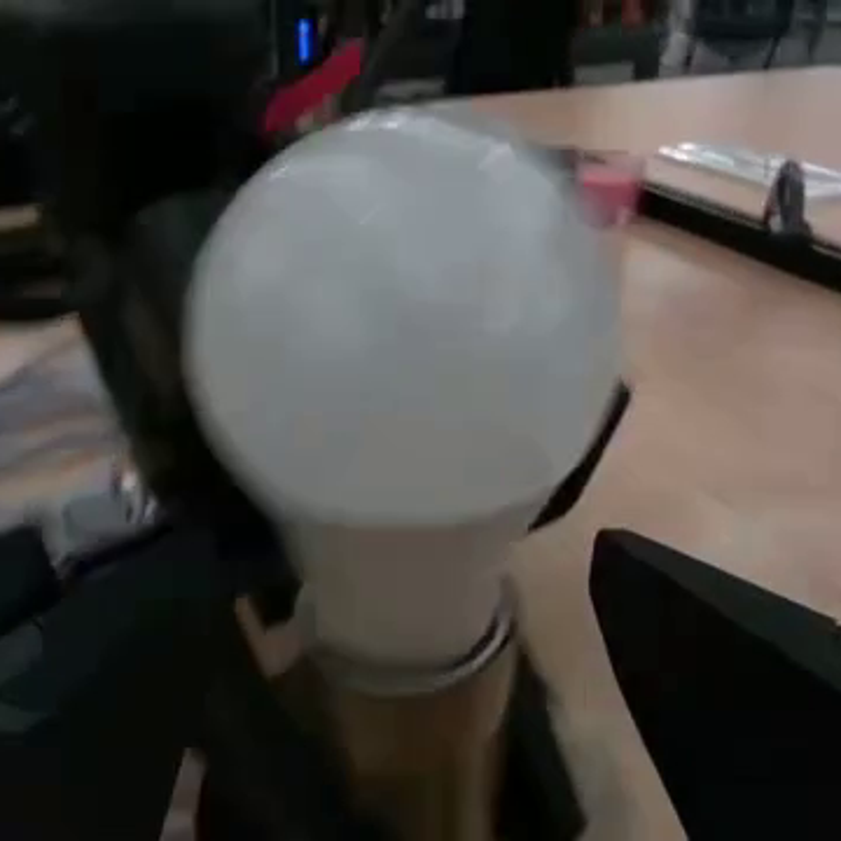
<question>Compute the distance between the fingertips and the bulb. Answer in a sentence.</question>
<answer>The distance separating the bulb from the fingertips is 3.5 centimetres.</answer>
